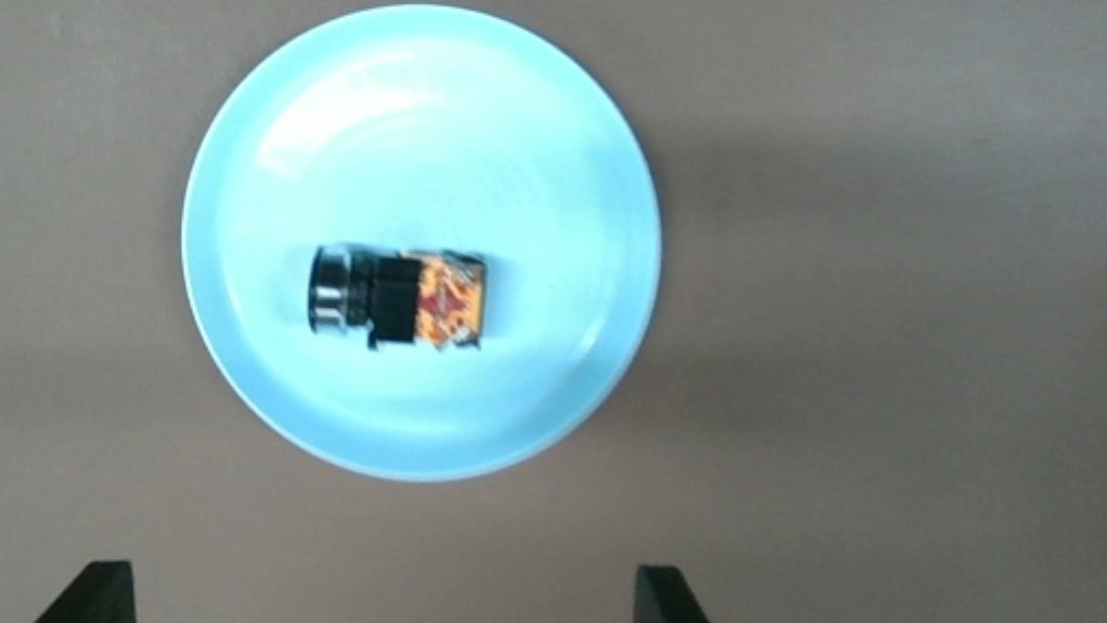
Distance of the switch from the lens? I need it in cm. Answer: That's 32.1 centimetres.
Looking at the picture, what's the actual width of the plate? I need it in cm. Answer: It's about 18.7 centimetres across.
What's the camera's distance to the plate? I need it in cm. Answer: Somewhere near 32.8 centimetres.
